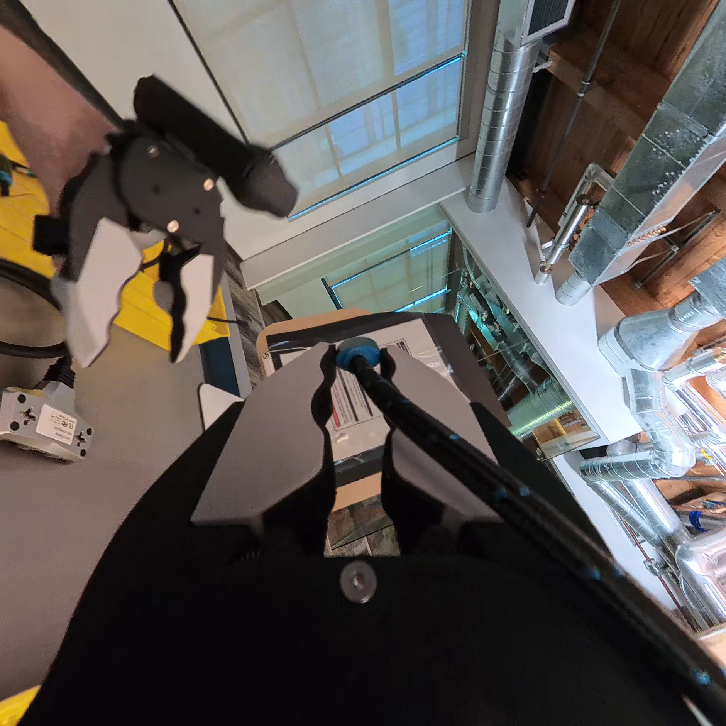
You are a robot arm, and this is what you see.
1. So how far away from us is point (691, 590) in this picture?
2.31 m
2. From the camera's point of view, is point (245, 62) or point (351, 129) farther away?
Point (351, 129)
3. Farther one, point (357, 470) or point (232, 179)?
Point (357, 470)
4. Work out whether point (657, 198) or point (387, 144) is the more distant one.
Point (387, 144)
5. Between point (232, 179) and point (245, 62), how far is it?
3.07 m
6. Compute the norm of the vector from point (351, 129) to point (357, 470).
3.41 m
